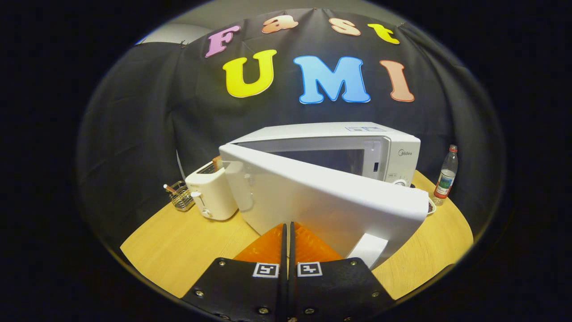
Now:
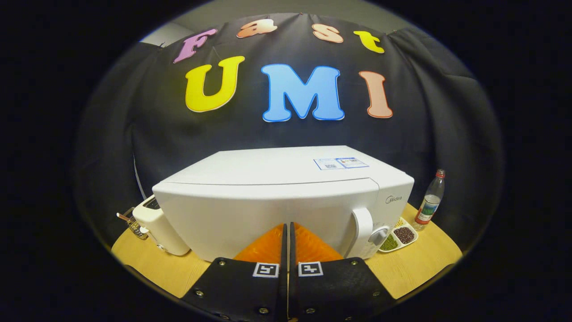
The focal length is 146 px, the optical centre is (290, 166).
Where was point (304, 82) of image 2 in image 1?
[332, 70]
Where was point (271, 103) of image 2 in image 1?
[305, 88]
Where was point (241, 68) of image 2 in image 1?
[274, 59]
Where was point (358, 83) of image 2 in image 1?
[379, 71]
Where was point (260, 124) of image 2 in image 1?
[297, 107]
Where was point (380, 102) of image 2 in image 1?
[401, 87]
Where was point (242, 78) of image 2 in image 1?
[277, 68]
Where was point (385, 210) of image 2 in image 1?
[399, 163]
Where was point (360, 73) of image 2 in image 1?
[381, 62]
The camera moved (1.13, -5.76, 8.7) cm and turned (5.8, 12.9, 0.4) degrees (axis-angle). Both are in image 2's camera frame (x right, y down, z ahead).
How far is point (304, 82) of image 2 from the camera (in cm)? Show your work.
Same point in image 1: (332, 70)
Lens distortion: too large to triangulate
Depth ~ 51.2 cm
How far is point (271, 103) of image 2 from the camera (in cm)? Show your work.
Same point in image 1: (305, 88)
Lens distortion: too large to triangulate
Depth ~ 53.7 cm
